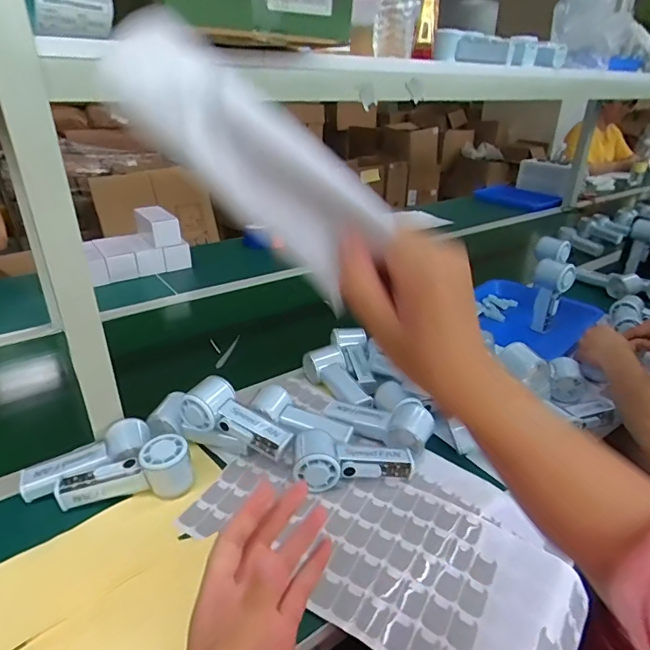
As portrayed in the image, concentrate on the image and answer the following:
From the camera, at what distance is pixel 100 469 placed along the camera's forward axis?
1.855ft

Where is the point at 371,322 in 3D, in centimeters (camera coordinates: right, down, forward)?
(2.5, -0.1, 25.0)

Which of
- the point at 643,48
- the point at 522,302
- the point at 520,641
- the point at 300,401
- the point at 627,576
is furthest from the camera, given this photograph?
the point at 643,48

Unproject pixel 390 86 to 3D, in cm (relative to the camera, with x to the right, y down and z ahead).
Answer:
(10.3, -37.8, 73.2)

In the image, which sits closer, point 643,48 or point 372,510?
point 372,510

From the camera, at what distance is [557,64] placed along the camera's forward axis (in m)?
1.00

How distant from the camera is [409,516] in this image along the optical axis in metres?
0.55

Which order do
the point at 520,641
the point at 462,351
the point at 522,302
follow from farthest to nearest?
the point at 522,302 > the point at 520,641 > the point at 462,351

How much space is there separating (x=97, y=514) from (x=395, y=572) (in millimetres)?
361

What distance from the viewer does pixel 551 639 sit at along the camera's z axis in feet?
1.51

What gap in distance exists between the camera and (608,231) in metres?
1.66

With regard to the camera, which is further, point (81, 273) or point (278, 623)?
point (81, 273)

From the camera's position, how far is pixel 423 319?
0.23m

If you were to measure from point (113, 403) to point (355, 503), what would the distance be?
339mm

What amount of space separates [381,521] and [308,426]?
0.15 metres

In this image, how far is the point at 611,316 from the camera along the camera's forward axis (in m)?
1.01

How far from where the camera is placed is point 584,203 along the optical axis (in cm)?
233.0

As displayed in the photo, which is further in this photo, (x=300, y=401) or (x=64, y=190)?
(x=300, y=401)

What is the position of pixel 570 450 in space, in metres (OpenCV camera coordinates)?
(0.159, 0.081, 0.299)

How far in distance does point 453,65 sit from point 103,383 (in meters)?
0.90

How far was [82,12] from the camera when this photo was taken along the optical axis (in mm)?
451

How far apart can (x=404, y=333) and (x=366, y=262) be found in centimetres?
4.2

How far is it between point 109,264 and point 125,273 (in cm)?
4.4
